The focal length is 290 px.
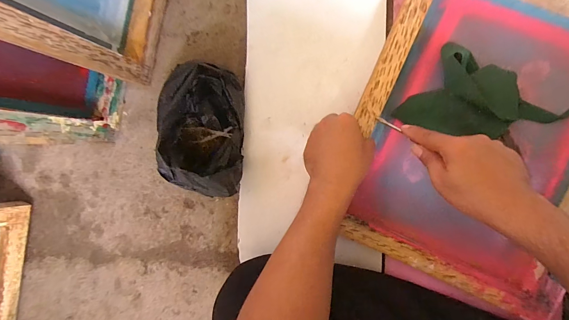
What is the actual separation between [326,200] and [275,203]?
0.164 metres

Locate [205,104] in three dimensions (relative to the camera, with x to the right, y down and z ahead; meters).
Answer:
(-0.126, -0.089, 0.466)

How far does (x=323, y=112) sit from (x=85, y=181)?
45.5 centimetres

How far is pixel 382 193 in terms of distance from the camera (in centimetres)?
46.8

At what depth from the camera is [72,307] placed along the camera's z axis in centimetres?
54.6

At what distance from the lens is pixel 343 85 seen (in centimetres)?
47.6

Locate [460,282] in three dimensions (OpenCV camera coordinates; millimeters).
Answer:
(261, 181, 429)

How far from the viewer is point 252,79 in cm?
48.8

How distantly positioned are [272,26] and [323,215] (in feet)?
1.081

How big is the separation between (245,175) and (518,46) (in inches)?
18.21

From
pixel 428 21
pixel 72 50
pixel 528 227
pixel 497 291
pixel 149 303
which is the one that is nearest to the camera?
pixel 528 227

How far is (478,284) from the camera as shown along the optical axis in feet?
1.392

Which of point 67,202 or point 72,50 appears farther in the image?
point 67,202

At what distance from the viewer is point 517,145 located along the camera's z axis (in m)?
0.435

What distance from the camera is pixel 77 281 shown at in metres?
0.541

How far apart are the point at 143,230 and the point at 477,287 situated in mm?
556

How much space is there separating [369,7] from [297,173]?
0.963 feet

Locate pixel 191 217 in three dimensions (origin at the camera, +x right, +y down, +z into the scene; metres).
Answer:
(-0.169, 0.104, 0.529)

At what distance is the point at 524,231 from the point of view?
282 mm

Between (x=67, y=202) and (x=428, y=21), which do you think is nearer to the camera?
(x=428, y=21)

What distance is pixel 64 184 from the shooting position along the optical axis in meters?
0.542

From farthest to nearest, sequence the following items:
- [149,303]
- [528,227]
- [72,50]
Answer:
[149,303]
[72,50]
[528,227]

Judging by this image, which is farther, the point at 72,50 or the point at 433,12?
the point at 433,12
